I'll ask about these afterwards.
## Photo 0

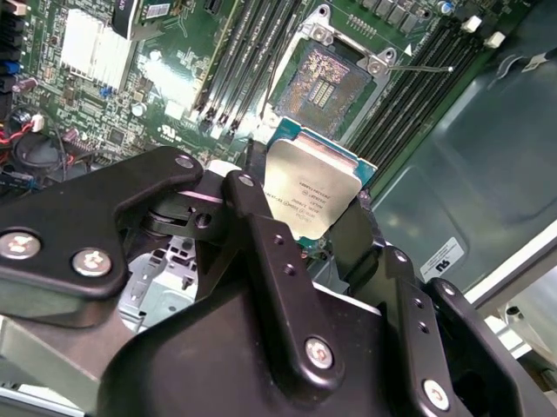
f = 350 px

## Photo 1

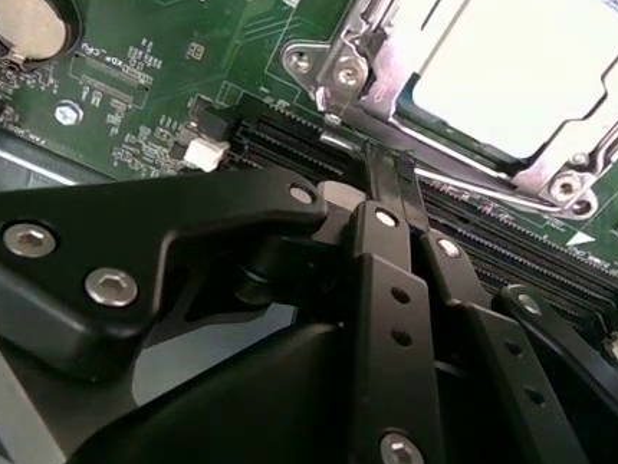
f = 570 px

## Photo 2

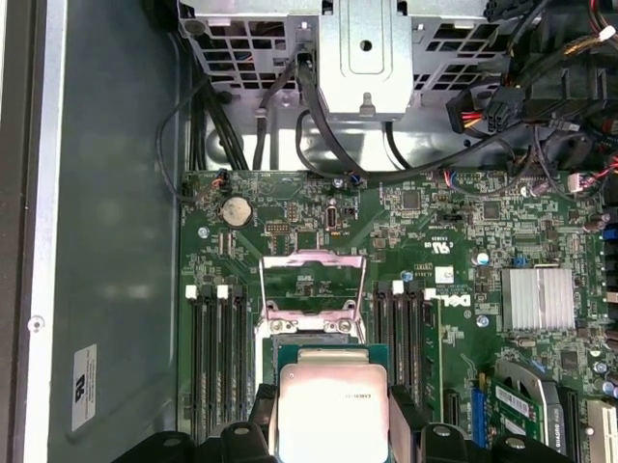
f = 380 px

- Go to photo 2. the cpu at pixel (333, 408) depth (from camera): 135 mm
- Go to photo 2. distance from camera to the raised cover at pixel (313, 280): 266 mm
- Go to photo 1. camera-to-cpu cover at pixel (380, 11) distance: 134 mm
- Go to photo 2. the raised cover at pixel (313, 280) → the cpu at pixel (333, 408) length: 134 mm
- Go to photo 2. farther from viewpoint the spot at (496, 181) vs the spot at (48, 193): the spot at (496, 181)
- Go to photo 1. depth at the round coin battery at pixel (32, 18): 144 mm
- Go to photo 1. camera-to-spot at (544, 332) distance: 108 mm
